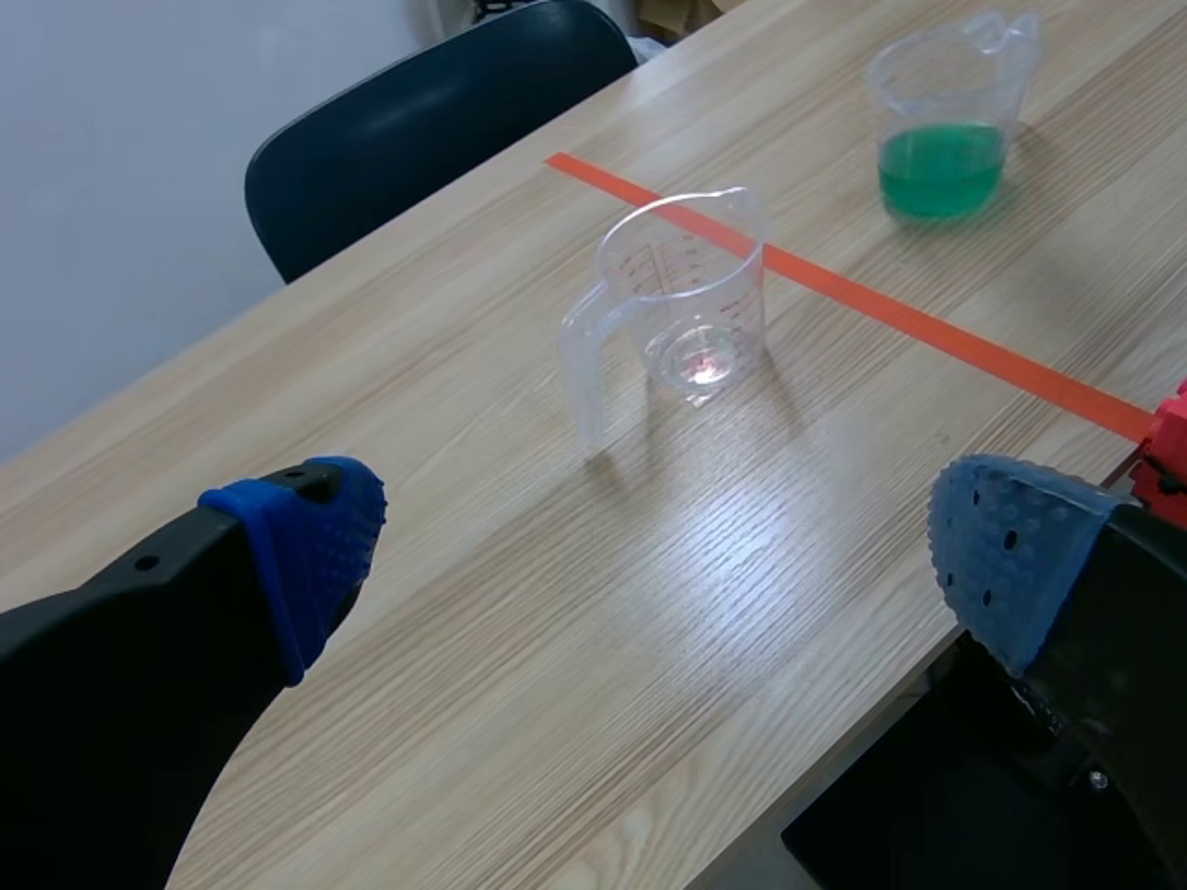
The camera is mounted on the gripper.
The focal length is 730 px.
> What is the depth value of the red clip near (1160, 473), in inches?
13 inches.
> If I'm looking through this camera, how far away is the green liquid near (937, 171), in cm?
45 centimeters.
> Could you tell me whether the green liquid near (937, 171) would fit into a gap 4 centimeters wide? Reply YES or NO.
NO.
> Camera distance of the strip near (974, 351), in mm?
397 millimeters.
